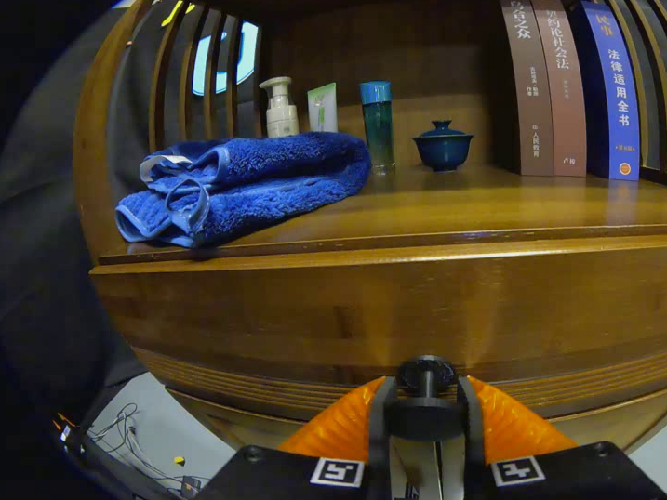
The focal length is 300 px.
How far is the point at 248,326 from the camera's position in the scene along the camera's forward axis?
0.482 ft

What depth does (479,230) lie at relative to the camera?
0.367 feet

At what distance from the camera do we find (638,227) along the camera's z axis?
8.3 cm

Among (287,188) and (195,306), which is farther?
(287,188)

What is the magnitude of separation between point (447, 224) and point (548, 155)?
0.212 metres

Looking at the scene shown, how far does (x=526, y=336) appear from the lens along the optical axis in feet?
0.343

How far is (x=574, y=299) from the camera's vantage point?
0.092 metres

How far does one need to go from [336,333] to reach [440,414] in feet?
0.196

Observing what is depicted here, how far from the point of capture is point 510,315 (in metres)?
0.104

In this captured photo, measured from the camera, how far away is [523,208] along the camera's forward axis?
0.135m

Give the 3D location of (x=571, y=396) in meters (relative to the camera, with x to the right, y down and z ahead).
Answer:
(0.114, 0.088, 0.102)

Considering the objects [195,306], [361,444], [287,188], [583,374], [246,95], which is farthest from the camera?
[246,95]

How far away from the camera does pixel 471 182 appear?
23.2cm

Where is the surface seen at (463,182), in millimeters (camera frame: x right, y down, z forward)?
(107, -68, 236)

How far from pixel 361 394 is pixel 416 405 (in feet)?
0.088

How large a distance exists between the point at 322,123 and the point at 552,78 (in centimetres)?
28.0

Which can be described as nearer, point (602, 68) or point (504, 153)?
point (602, 68)

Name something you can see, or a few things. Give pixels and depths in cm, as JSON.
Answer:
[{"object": "dark lidded cup", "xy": [442, 147], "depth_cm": 30.5}, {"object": "teal bottle", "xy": [377, 124], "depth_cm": 35.5}, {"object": "folded blue towel", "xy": [241, 186], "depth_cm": 18.7}, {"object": "round dark knob", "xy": [426, 376], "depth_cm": 11.8}, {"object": "pump bottle", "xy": [280, 107], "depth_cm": 38.3}, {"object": "small tube", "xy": [321, 107], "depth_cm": 36.5}]
